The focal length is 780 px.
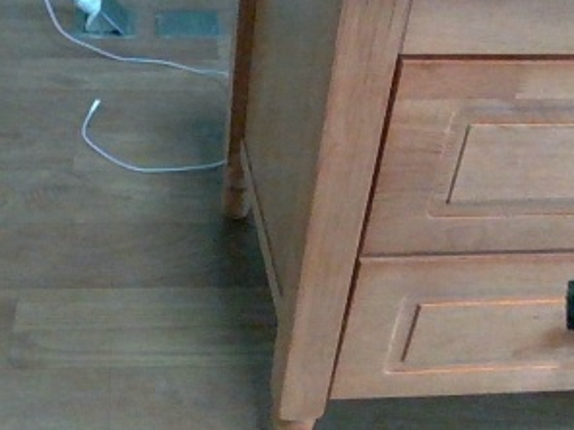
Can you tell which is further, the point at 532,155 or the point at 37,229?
the point at 37,229

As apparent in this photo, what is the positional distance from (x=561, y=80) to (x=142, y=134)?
740mm

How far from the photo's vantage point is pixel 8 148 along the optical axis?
1.047 meters

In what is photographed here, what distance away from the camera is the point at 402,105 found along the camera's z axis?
45.9 cm

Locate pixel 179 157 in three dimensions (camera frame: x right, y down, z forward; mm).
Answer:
(-151, -80, 1072)

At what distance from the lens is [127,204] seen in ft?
3.212

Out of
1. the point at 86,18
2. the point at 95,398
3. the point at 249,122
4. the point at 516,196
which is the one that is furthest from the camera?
the point at 86,18

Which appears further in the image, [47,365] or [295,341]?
[47,365]

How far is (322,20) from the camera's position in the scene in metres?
0.453

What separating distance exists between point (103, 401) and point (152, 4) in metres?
0.962

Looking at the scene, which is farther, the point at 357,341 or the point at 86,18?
the point at 86,18

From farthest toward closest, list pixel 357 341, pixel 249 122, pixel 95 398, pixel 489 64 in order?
pixel 249 122, pixel 95 398, pixel 357 341, pixel 489 64

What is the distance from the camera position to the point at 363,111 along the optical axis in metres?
0.455

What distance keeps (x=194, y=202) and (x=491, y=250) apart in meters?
0.520

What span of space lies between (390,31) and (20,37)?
1071 mm

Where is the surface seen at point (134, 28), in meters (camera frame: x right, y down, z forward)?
(-0.283, -0.348, 1.397)

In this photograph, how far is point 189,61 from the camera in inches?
51.49

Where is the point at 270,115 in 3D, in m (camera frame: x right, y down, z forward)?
(-0.015, -0.087, 0.669)

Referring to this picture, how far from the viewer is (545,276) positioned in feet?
1.869

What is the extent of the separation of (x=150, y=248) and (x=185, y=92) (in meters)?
0.383

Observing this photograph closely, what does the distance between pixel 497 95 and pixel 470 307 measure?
0.176m

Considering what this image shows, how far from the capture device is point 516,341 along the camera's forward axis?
0.613 m

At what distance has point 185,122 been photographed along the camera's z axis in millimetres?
1143
